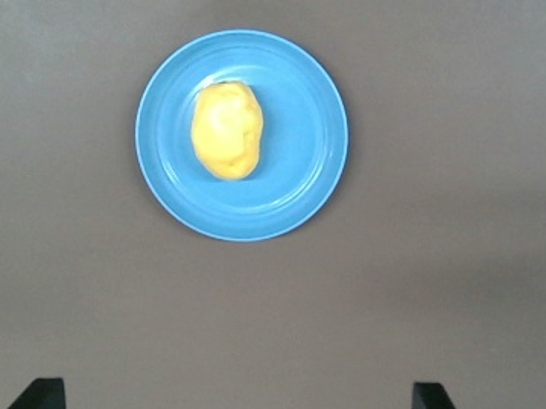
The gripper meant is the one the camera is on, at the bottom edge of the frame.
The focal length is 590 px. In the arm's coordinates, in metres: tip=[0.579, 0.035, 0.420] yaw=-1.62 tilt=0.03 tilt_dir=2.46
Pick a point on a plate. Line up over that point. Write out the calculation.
Plate: pixel (295, 178)
Spot straight below the gripper: (276, 181)
Gap right in the image: about 0.019 m
Gap up in the image: about 0.002 m
Image right, in the arm's axes = (cos(yaw), sin(yaw)) = (cos(-1.62), sin(-1.62)) = (-0.049, -0.999)
Image up, in the arm's axes = (-sin(yaw), cos(yaw)) = (0.999, -0.049)
Move = gap right * image right + gap up * image up = 0.019 * (-0.049, -0.999) + 0.002 * (0.999, -0.049) = (0.001, -0.019) m
Goal = tip + move = (0.579, 0.035) + (0.001, -0.019) = (0.580, 0.016) m
Distance to move = sqrt(0.001^2 + (-0.019)^2) = 0.019 m
Lined up before moving (within 0.02 m)? 0.019 < 0.02, so yes
